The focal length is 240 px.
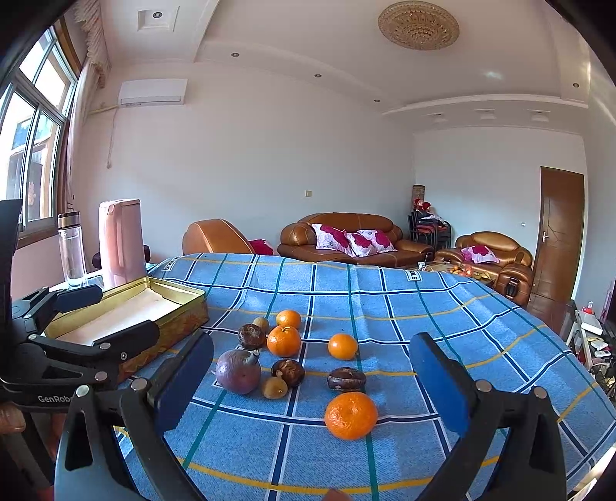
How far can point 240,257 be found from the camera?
1.905ft

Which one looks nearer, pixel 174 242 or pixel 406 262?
pixel 174 242

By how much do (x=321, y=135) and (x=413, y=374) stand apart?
10.973 ft

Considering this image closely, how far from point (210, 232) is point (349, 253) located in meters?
1.606

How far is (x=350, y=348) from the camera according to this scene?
0.297 metres

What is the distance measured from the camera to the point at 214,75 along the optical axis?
6.417ft

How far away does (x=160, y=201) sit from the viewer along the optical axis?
2.110 m

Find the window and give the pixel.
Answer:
[27,127]

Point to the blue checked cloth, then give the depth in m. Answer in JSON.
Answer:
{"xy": [424, 316], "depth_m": 0.408}

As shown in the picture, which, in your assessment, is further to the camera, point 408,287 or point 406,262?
point 406,262

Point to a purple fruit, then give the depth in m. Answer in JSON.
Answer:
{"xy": [238, 371], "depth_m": 0.218}

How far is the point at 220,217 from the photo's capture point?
8.303 feet

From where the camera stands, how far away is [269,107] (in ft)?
8.117

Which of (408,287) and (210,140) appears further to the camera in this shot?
(210,140)

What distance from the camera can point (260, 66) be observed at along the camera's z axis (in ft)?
7.090

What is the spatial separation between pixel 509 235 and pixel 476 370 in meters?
4.044

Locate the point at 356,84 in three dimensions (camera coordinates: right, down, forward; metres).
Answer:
(0.674, -2.648, 2.676)

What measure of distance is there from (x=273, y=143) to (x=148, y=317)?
2806mm

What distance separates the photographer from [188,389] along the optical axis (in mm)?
75

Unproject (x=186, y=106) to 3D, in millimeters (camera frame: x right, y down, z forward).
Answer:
(-1390, -1785, 1937)
